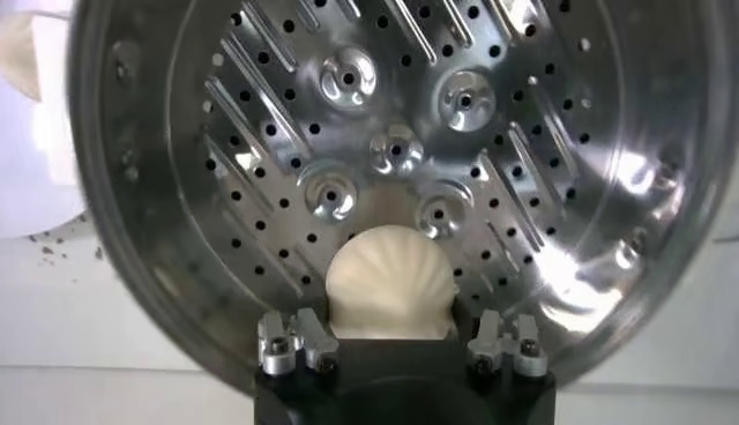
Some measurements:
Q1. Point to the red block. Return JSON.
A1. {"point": null}

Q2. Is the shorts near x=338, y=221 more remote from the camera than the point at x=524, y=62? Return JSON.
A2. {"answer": null}

